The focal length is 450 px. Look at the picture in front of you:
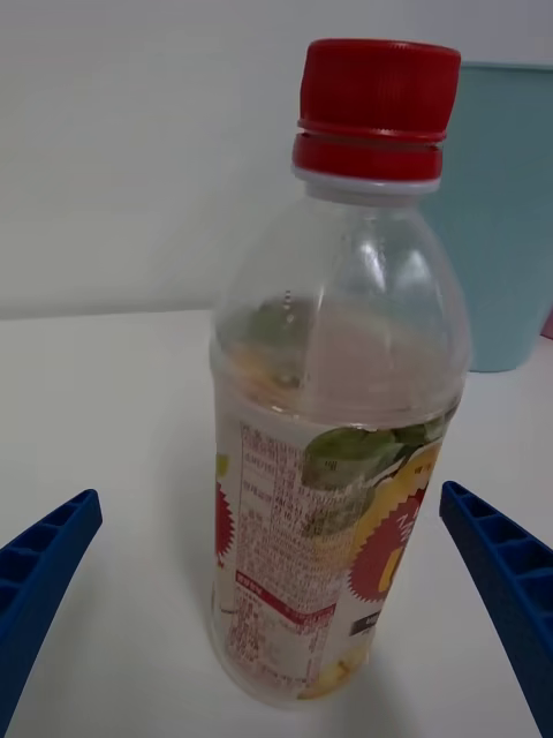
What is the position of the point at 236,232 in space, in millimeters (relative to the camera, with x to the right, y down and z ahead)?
(-37, -136, 441)

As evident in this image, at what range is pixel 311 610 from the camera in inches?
5.40

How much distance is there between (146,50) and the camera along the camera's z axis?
13.65 inches

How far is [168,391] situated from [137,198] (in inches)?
7.17

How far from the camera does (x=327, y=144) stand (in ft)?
0.288

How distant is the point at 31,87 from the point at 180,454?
0.301 meters

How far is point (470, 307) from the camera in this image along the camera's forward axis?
14.74 inches

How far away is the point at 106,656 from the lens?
18.2 centimetres

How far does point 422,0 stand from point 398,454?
17.04 inches

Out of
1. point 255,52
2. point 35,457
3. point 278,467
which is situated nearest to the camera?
point 278,467

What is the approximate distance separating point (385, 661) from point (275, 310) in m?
0.165

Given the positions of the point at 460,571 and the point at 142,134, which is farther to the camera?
the point at 142,134

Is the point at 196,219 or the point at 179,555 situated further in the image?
the point at 196,219

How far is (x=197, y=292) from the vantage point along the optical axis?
464 mm

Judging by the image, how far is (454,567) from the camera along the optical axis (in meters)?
0.227

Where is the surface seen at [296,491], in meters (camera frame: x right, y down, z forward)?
(0.005, 0.030, 0.113)

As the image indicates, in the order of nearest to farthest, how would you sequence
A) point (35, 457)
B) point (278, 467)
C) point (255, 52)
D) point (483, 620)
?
point (278, 467) → point (483, 620) → point (35, 457) → point (255, 52)

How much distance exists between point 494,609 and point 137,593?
0.158m

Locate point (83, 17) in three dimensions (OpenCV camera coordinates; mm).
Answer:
(-140, -258, 328)

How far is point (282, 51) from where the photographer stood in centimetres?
37.0

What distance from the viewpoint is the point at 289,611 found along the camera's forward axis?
5.50 inches

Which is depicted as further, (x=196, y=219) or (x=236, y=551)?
(x=196, y=219)

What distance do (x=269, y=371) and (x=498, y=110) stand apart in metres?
0.307
